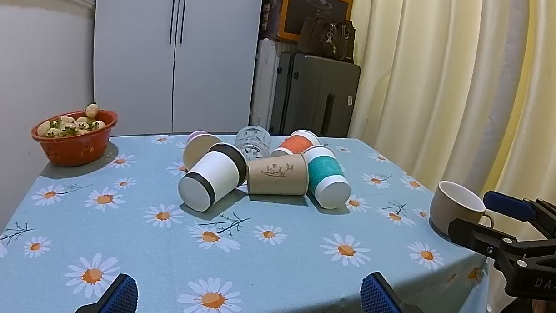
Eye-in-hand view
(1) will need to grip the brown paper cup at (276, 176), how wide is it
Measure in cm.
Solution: 5.9cm
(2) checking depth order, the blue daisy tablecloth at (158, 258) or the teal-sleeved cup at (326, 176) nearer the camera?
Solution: the blue daisy tablecloth
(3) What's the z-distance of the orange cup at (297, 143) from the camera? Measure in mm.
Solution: 503mm
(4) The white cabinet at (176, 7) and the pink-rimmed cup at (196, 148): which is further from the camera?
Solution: the white cabinet
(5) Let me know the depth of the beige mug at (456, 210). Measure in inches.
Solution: 14.0in
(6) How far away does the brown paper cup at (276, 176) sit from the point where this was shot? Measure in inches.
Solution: 16.3in
